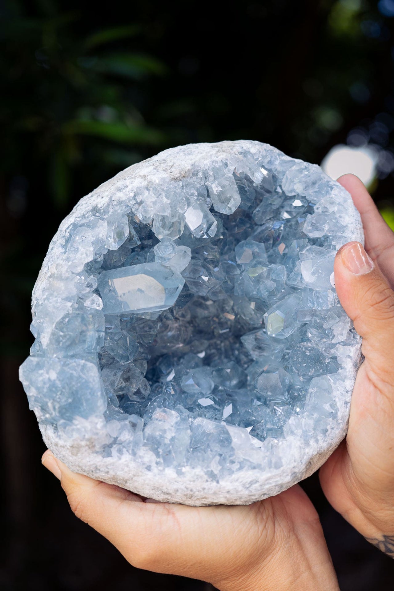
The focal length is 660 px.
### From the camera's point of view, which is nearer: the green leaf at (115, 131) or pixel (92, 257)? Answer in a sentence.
Comparing the green leaf at (115, 131) with pixel (92, 257), the nearer to the camera is pixel (92, 257).

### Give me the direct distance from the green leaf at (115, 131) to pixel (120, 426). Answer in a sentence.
The distance from the green leaf at (115, 131) to pixel (120, 426) is 28cm.

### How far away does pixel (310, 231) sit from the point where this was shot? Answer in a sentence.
Pixel (310, 231) appears at a camera distance of 44cm.

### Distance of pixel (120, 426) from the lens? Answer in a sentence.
Relative to the camera, pixel (120, 426) sits at a depth of 40cm.

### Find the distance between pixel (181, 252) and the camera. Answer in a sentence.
From where the picture was taken, pixel (181, 252) is about 42cm away.

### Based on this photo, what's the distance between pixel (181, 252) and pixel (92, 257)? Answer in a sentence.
The distance of pixel (181, 252) from pixel (92, 257) is about 6cm.

